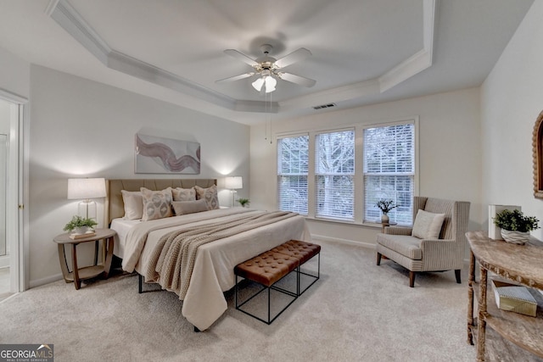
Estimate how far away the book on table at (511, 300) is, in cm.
151.2
